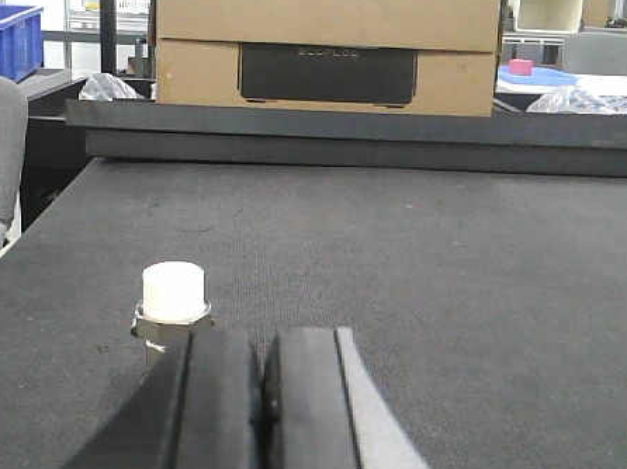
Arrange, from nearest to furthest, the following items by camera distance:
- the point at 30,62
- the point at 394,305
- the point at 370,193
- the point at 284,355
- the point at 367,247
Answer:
the point at 284,355
the point at 394,305
the point at 367,247
the point at 370,193
the point at 30,62

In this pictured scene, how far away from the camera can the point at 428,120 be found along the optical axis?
0.943 metres

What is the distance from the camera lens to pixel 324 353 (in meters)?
0.099

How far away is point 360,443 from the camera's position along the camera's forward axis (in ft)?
0.273

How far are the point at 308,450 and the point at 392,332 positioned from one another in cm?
44.9

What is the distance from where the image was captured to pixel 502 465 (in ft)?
1.283

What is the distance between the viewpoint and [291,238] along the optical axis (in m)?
0.693

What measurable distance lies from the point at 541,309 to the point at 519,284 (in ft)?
0.155

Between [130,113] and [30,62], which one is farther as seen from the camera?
[30,62]

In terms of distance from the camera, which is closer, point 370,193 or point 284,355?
point 284,355

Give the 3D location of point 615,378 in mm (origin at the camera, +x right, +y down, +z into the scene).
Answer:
(196, 93, 486)

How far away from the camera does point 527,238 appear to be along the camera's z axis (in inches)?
29.04

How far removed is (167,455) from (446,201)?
30.86 inches

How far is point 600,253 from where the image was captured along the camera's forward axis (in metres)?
0.711

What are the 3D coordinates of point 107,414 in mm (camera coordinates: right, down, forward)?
(-120, 105, 407)

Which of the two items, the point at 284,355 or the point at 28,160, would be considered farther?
the point at 28,160

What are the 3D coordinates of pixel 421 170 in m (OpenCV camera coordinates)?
(0.149, -0.089, 0.972)

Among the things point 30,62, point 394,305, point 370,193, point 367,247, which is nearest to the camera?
point 394,305

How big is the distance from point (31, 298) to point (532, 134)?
69.7cm

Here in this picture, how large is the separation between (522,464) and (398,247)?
314 millimetres

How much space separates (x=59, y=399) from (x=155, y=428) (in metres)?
0.364

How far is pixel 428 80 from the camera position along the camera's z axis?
0.952 meters

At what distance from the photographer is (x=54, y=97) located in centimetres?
156.5
